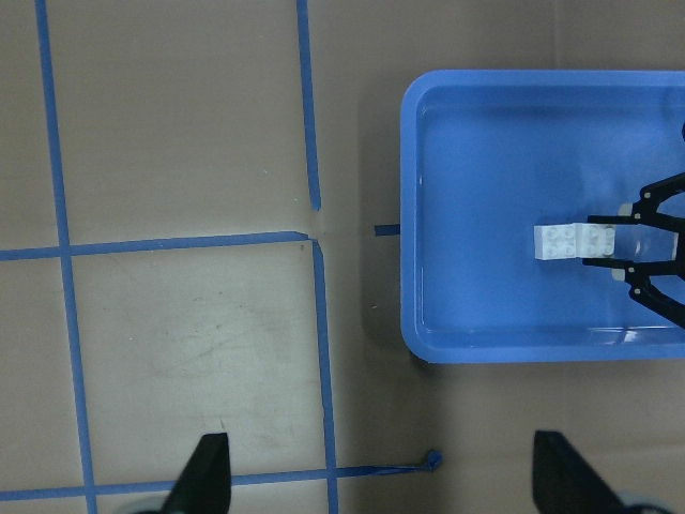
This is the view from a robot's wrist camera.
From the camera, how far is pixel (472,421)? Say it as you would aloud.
Four hundred ninety-nine millimetres.

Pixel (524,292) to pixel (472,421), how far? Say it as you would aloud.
One hundred forty millimetres.

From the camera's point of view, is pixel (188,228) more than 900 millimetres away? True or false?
False.

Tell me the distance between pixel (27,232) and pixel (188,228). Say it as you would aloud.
One hundred fifty-four millimetres.

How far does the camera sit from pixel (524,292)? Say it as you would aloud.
Four hundred eighty-nine millimetres.

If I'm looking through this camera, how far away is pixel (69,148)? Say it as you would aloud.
Four hundred sixty-eight millimetres.

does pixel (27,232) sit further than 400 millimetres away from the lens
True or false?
True.

